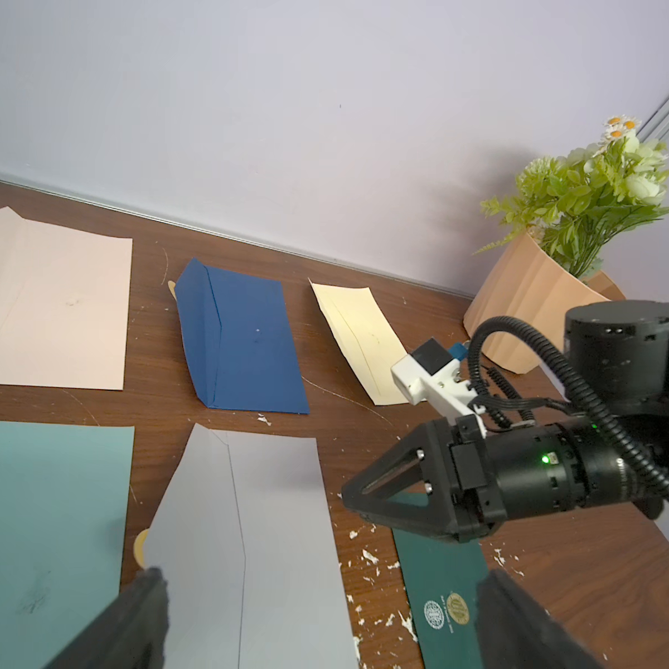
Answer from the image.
Which is nearer the gripper: the blue envelope at 231,308, or the gold seal at 454,605?
Answer:
the gold seal
How far past the fingertips, in the pointing direction, is the white envelope at 30,284, in metres?
Answer:
0.304m
Operator check: the white envelope at 30,284 left or right of TCP?
Answer:
left
